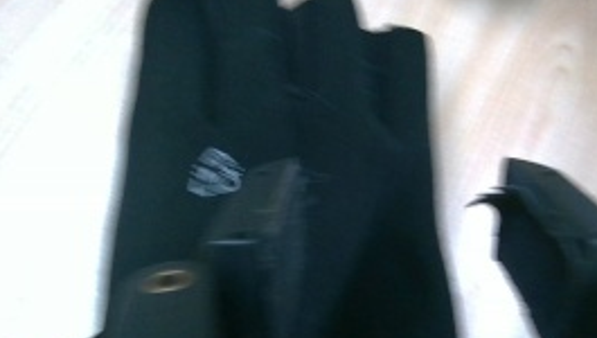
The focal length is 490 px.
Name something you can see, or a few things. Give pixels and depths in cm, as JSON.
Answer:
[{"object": "black glove", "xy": [262, 73], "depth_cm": 18.6}]

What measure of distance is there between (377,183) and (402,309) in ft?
0.15

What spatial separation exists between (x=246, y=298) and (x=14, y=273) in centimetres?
12.1

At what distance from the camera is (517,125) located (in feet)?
0.63

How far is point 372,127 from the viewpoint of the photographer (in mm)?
178

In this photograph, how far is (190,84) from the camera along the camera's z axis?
0.19 metres

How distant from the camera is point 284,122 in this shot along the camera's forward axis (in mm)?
177

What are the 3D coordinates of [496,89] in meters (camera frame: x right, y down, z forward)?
(0.084, -0.034, 0.200)

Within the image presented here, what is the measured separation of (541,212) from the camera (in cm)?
8.0

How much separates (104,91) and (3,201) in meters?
0.05

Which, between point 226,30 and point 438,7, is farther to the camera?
point 438,7

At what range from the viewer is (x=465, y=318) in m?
0.16

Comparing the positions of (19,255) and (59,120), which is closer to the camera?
(19,255)

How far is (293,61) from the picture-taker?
0.646 ft

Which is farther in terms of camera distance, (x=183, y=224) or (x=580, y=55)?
(x=580, y=55)

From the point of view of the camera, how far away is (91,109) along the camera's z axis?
191 millimetres

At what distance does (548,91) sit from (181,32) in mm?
151

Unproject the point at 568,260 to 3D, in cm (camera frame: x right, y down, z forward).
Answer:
(4.2, 1.4, 7.0)
